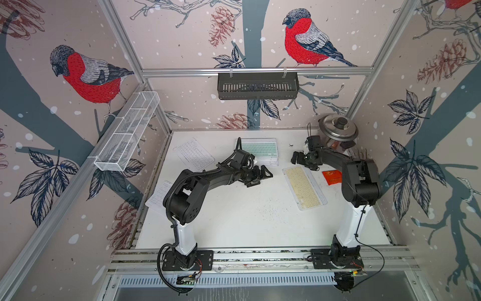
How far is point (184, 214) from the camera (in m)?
0.493
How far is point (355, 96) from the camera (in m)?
1.068
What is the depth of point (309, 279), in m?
0.711
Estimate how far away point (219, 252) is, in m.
0.780
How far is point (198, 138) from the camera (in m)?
1.201
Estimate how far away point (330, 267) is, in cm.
72.6
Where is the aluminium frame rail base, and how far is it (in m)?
(398, 260), 0.761 m
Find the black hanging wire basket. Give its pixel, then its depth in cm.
(247, 88), 106.7 cm
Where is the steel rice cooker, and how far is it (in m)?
(337, 129), 0.966 m
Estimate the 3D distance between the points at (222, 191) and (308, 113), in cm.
74.0
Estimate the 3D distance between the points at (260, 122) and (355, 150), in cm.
61.8
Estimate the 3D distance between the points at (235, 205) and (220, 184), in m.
0.292
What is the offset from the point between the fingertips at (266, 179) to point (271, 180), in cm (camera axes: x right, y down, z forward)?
3.7, 2.3, 8.0
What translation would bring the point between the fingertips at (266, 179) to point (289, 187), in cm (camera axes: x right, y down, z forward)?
13.0, 5.4, 5.9
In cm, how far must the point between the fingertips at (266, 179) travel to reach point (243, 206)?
17.4
